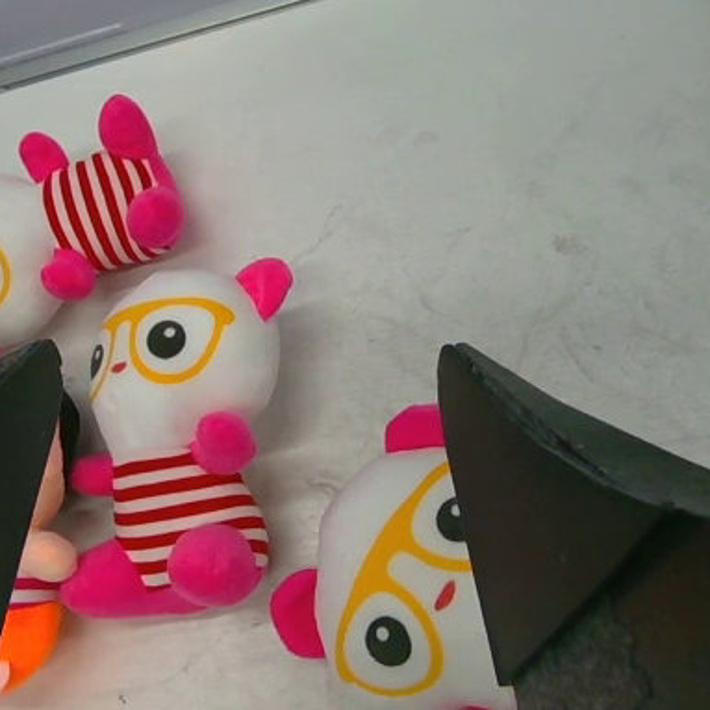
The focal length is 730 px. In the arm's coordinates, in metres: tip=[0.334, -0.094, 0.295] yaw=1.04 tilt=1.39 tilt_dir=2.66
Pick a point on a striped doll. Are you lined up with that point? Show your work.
Striped doll: at (13, 247)
Going straight down, the gripper lands at: (375, 525)
Offset right in the picture ≈ -0.216 m
Offset up in the picture ≈ 0.172 m
Picture right, in the arm's axes = (cos(yaw), sin(yaw)) = (cos(1.04), sin(1.04)) = (0.506, 0.862)
Picture up, in the arm's axes = (-sin(yaw), cos(yaw)) = (-0.862, 0.506)
Move = offset right × picture right + offset up × picture up = -0.216 × (0.506, 0.862) + 0.172 × (-0.862, 0.506) = (-0.258, -0.099) m
Target = tip + move = (0.334, -0.094) + (-0.258, -0.099) = (0.076, -0.193) m
Distance to move = √((-0.258)² + (-0.099)²) = 0.276 m
Lined up (within 0.02 m)? 0.276 ≥ 0.02, so no
